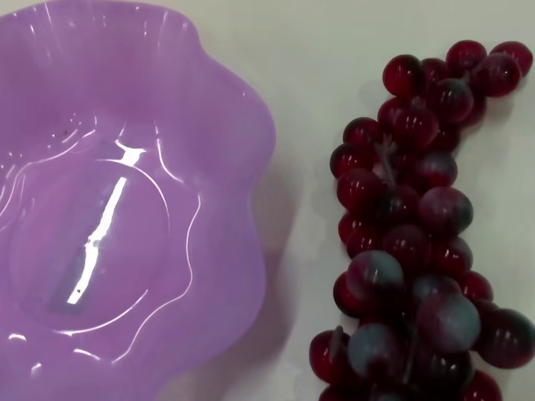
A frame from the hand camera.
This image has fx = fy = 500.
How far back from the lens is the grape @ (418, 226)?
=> Approximately 19.0 cm.
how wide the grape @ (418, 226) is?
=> Approximately 1.6 cm.
